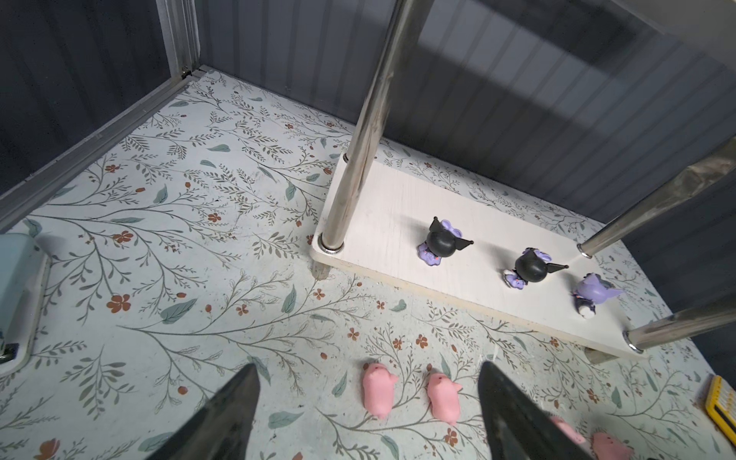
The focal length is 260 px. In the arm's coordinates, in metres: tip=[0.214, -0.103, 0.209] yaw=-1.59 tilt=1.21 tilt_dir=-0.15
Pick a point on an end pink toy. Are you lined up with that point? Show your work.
End pink toy: at (443, 388)
Where the gripper would land if lowered straight down: (295, 437)
Offset right in the picture ≈ 0.150 m
Offset up in the picture ≈ 0.041 m
Picture right, in the arm's axes = (cos(yaw), sin(yaw)) = (cos(-1.59), sin(-1.59)) = (-0.019, -1.000)
Picture up, in the arm's axes = (-sin(yaw), cos(yaw)) = (1.000, -0.019)
Move = offset right × picture right + offset up × picture up = 0.150 × (-0.019, -1.000) + 0.041 × (1.000, -0.019) = (0.038, -0.151) m
Target = tip + move = (0.214, -0.103) + (0.038, -0.151) = (0.252, -0.254) m
Length of the move = √(0.038² + (-0.151)²) = 0.156 m
Lined up (within 0.02 m)? 0.156 ≥ 0.02, so no
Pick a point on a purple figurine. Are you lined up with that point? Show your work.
Purple figurine: at (594, 291)
Where the gripper would land if lowered straight down: (295, 437)
Offset right in the picture ≈ 0.378 m
Offset up in the picture ≈ 0.154 m
Picture right, in the arm's axes = (cos(yaw), sin(yaw)) = (cos(-1.59), sin(-1.59)) = (-0.019, -1.000)
Picture up, in the arm's axes = (-sin(yaw), cos(yaw)) = (1.000, -0.019)
Move = offset right × picture right + offset up × picture up = 0.378 × (-0.019, -1.000) + 0.154 × (1.000, -0.019) = (0.147, -0.381) m
Target = tip + move = (0.214, -0.103) + (0.147, -0.381) = (0.361, -0.484) m
Length of the move = √(0.147² + (-0.381)²) = 0.408 m
Lined up (within 0.02 m)? 0.408 ≥ 0.02, so no
